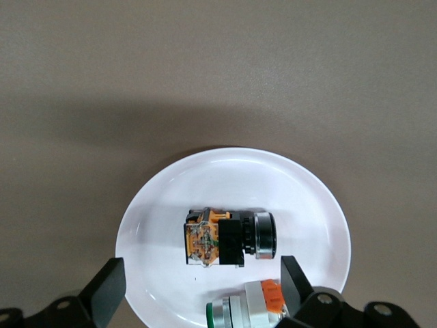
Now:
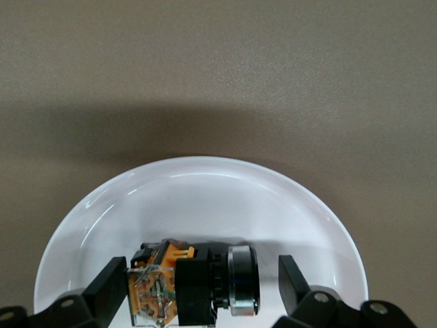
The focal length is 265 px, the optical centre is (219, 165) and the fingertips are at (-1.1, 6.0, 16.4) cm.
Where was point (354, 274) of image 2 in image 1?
[342, 236]
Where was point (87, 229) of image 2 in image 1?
[151, 200]
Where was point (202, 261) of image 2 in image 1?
[237, 220]
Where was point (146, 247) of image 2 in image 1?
[193, 212]
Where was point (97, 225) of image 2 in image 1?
[158, 196]
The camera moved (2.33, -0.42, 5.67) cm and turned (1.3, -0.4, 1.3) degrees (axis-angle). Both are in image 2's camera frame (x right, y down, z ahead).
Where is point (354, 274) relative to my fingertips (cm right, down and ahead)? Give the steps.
Match in image 1: (342, 236)
Lens distortion: small
Corrected for the turn = (342, 236) rotated by (-1.3, 0.4, -1.3) degrees = (347, 240)
Disparity in y = 240 - 274 = -34 px
Pixels from centre = 240 - 165 = 75 px
Depth = (focal length * move down - pixels from centre * move ahead) / disparity = (265 * (-0.42) - 75 * 5.67) / (-34) = (-111.3 - 425.25) / (-34) = -536.55 / (-34) = 15.8 cm
Right of the camera = (x - centre x) * depth / focal length = (354 - 219) * 15.8 / 265 = 8.0 cm
Down from the camera = (y - centre y) * depth / focal length = (274 - 165) * 15.8 / 265 = 6.5 cm
Offset = (right, down, depth) - fingertips = (8.0, 6.5, 15.8) - (-1.1, 6.0, 16.4) = (9.1, 0.5, -0.6) cm
Between the fingers? no
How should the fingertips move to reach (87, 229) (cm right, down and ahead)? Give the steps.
Match in image 1: (151, 200)
Lens distortion: small
Corrected for the turn = (151, 200) rotated by (-1.3, 0.4, -1.3) degrees = (154, 208)
Disparity in x = 154 - 87 = 67 px
Pixels from centre = 154 - 219 = -65 px
Depth = (focal length * move right - pixels from centre * move ahead) / disparity = (265 * 2.33 - (-65) * 5.67) / 67 = (617.45 - (-368.55)) / 67 = 986 / 67 = 14.7 cm
Right of the camera = (x - centre x) * depth / focal length = (87 - 219) * 14.7 / 265 = -7.3 cm
Down from the camera = (y - centre y) * depth / focal length = (229 - 165) * 14.7 / 265 = 3.6 cm
Offset = (right, down, depth) - fingertips = (-7.3, 3.6, 14.7) - (-1.1, 6.0, 16.4) = (-6.2, -2.4, -1.7) cm
Between the fingers? no
